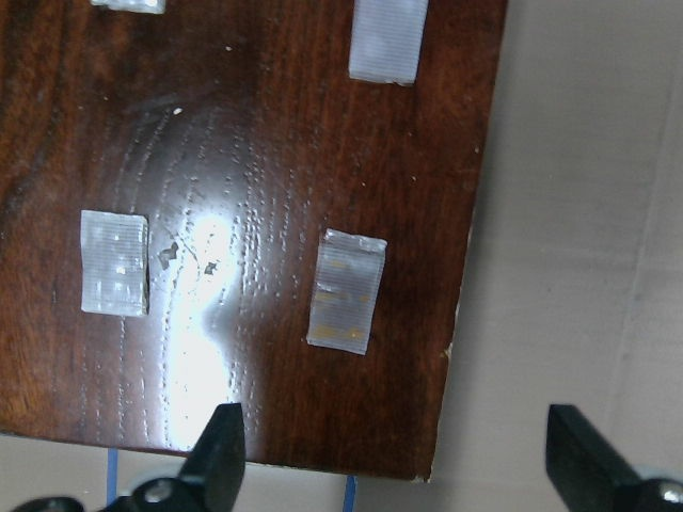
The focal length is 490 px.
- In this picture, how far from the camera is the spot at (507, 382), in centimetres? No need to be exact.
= 47
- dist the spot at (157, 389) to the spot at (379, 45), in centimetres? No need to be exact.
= 21
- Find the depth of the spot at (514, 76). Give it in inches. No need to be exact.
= 17
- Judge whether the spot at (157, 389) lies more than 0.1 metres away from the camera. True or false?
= true
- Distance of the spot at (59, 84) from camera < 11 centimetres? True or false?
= false
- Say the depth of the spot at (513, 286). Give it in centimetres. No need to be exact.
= 46
